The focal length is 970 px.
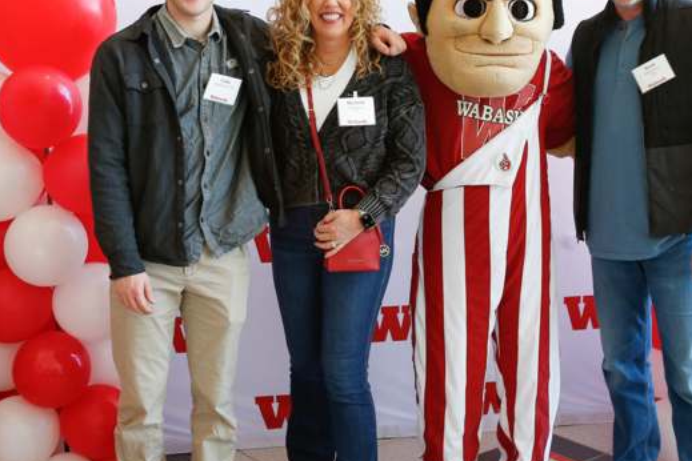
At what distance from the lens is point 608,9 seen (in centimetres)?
260

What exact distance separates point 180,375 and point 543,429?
1.39 metres

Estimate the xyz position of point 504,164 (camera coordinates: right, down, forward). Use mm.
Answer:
(420, -175, 2552)

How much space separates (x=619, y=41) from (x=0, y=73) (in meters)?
1.72

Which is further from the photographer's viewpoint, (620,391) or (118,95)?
(620,391)

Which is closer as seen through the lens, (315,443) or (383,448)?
(315,443)

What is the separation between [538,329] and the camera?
2.64m

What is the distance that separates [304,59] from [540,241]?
0.80 m

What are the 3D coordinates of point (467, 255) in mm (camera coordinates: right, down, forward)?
(325, 66, 2586)

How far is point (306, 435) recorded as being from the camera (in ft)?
9.72

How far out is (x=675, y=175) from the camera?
2.43 metres

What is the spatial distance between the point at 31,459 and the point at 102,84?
45.7 inches

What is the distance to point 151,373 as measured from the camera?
248 cm

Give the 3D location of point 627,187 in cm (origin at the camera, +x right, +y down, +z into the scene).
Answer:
(74, -11, 254)

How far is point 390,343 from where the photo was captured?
3594mm

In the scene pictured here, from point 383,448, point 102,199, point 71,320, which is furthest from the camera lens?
point 383,448

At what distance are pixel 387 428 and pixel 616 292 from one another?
1.23 metres

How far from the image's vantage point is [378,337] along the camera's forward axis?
11.7 ft

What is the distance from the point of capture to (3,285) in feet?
9.14

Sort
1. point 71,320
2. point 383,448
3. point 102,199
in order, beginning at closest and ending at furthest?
point 102,199 → point 71,320 → point 383,448

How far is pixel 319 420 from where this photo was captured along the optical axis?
9.60 feet

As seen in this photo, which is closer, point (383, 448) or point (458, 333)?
point (458, 333)

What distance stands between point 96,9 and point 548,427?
1.68 meters
